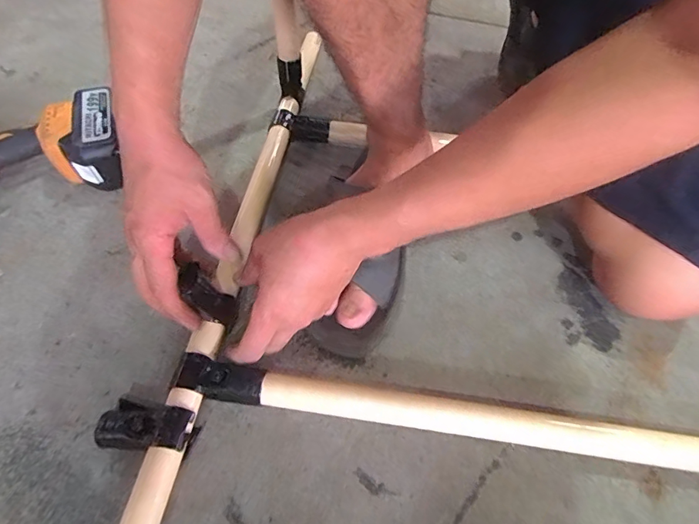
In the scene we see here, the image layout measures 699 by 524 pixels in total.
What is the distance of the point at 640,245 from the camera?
392 millimetres

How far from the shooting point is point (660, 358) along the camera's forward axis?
16.97 inches

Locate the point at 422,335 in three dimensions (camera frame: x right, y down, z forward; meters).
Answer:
(0.074, 0.075, 0.446)

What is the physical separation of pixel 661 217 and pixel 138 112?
0.435m

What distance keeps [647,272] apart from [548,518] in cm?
23.0

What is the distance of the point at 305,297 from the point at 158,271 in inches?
4.71

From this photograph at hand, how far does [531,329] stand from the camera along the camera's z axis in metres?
0.451

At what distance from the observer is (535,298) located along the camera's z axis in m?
0.472

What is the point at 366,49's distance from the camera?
0.331 meters

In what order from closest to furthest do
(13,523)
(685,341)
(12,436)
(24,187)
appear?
1. (13,523)
2. (12,436)
3. (685,341)
4. (24,187)

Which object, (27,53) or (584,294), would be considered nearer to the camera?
(584,294)

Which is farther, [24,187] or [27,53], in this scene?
[27,53]

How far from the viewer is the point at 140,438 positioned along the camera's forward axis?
35.5 centimetres

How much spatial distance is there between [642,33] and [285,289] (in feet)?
0.941

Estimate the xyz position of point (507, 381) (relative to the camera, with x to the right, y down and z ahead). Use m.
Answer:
(0.151, 0.114, 0.417)

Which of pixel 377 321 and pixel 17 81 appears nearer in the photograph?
pixel 377 321

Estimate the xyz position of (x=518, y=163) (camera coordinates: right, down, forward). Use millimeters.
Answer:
(109, -64, 281)

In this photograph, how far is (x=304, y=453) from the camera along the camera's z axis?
1.241 ft

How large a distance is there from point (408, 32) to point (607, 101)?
0.497 feet

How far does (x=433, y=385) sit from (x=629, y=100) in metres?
0.280

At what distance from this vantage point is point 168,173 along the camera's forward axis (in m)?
0.346

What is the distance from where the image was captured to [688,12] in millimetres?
233

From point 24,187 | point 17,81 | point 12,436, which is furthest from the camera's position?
point 17,81
